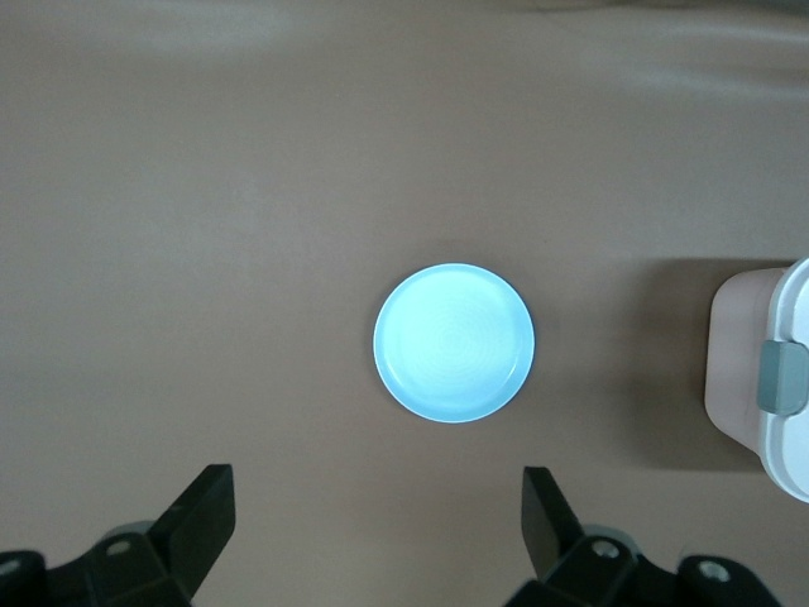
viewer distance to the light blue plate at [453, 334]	58.1 centimetres
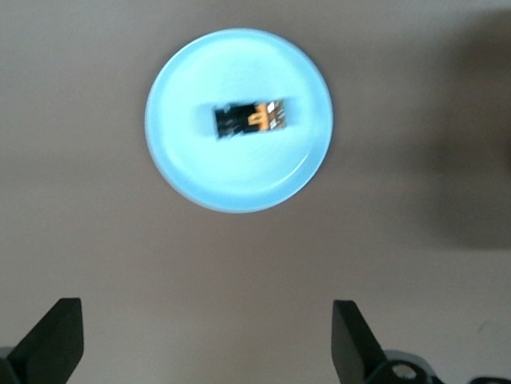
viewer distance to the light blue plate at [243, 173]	45.9 centimetres
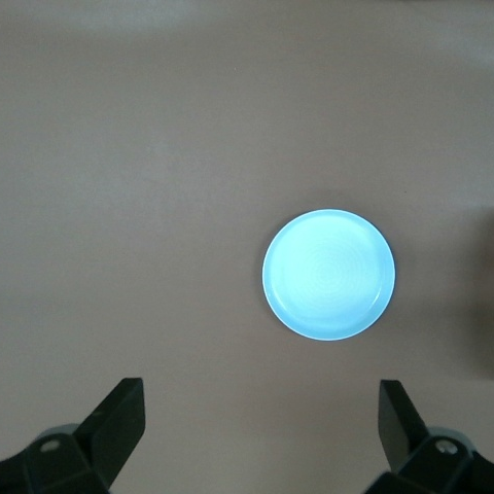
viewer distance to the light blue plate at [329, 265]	57.4 centimetres
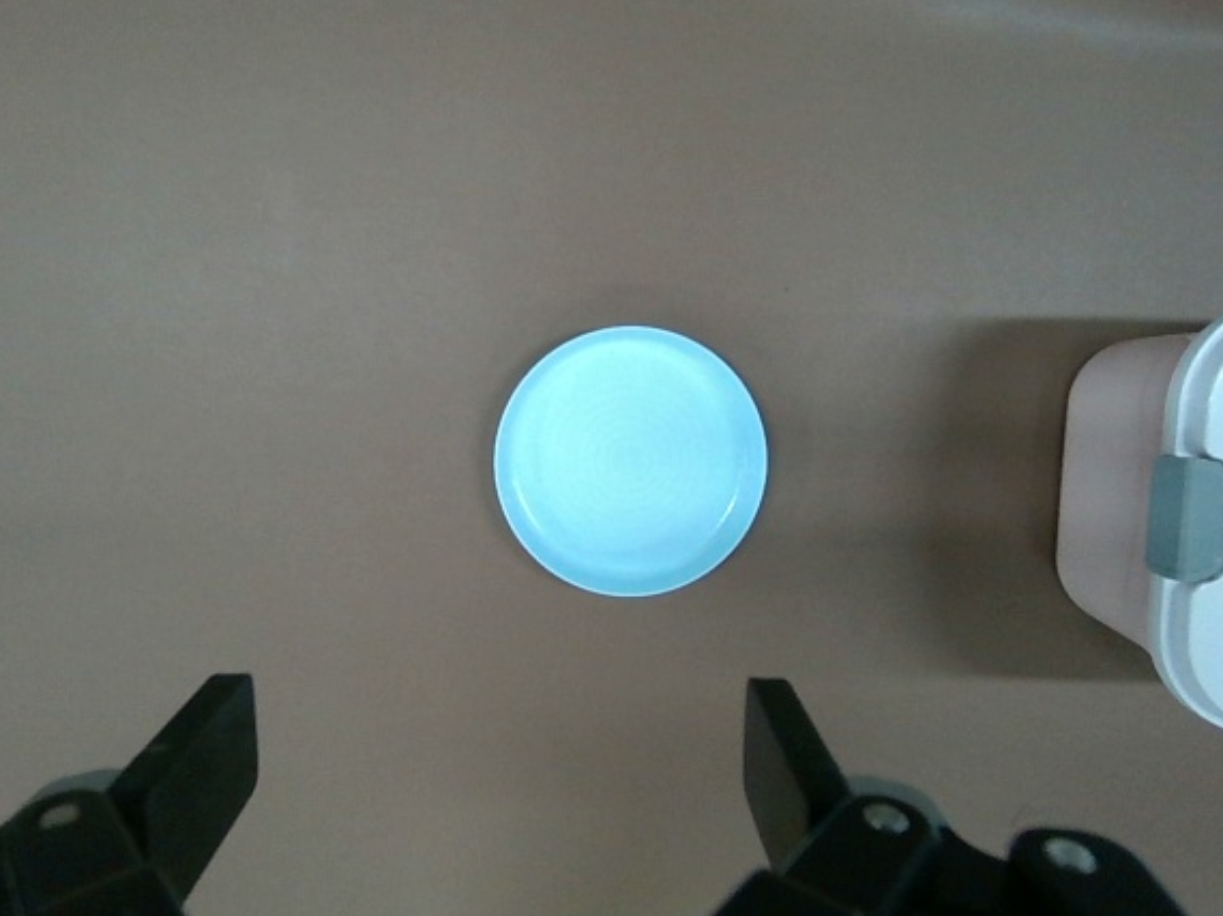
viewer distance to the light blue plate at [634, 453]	58.1 centimetres
